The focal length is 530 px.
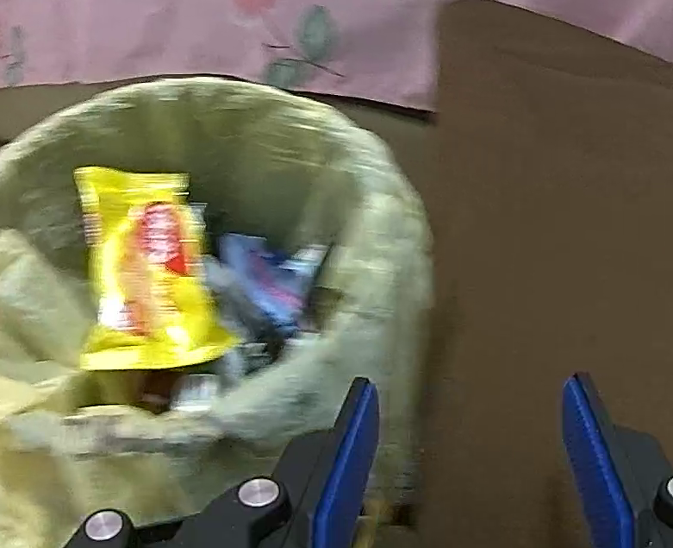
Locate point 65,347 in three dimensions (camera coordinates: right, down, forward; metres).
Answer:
(-0.133, 0.034, 0.231)

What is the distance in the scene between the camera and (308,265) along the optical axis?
11.65 inches

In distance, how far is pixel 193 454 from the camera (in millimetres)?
160

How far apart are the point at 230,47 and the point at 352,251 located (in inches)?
19.31

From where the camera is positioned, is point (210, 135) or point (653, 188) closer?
point (653, 188)

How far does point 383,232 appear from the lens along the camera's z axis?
219 mm

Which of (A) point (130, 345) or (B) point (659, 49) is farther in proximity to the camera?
(B) point (659, 49)

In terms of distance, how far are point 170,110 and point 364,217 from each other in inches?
5.76

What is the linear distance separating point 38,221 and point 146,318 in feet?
0.305

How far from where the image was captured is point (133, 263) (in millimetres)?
262

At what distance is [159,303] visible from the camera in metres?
0.255

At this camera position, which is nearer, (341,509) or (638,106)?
(341,509)

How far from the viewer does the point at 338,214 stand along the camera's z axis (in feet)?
0.914

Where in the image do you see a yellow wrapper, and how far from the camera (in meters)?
(150, 266), 0.265 meters

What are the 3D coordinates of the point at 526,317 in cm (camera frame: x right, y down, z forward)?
(6.5, 1.5, 17.5)

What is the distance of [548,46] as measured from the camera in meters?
0.321

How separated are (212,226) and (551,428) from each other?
0.245 metres

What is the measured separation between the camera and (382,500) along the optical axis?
0.214 metres

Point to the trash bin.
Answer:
[40, 249]
